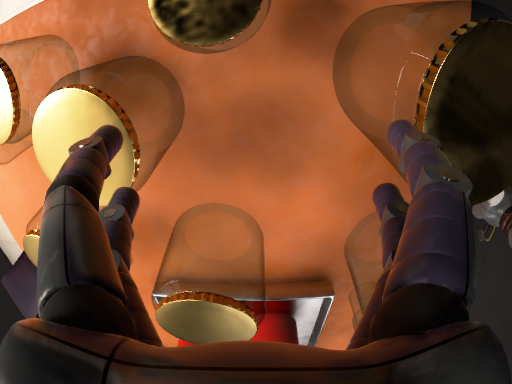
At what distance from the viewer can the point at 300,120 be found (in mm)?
467

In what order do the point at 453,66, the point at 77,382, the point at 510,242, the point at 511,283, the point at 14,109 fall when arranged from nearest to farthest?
the point at 77,382 → the point at 453,66 → the point at 14,109 → the point at 510,242 → the point at 511,283

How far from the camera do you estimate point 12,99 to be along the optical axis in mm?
249

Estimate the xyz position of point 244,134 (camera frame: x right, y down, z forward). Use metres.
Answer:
(-0.021, -0.107, 0.483)

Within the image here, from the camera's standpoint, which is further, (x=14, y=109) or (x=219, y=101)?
(x=219, y=101)

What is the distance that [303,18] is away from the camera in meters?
0.36

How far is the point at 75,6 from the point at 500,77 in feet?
2.12

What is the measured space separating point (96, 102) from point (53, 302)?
0.28m

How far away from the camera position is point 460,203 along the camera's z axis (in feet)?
0.21

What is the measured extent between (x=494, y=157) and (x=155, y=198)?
0.61 metres

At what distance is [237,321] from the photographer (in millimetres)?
413

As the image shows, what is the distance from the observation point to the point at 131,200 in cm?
15.4

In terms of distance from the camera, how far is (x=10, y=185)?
0.54 m

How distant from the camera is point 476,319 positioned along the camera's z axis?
0.87 metres

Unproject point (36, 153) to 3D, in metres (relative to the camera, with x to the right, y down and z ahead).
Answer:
(-0.307, -0.054, 0.277)

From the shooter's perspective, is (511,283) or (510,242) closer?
(510,242)

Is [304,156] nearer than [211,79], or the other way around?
[211,79]

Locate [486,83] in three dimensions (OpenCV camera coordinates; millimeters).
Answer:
(224, -105, 171)

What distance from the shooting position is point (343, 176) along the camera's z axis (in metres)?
0.53

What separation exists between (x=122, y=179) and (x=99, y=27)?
1.017 feet

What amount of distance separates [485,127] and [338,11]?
0.982 feet

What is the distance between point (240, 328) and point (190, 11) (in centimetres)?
48.9

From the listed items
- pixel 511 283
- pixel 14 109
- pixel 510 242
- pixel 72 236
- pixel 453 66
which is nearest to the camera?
pixel 72 236
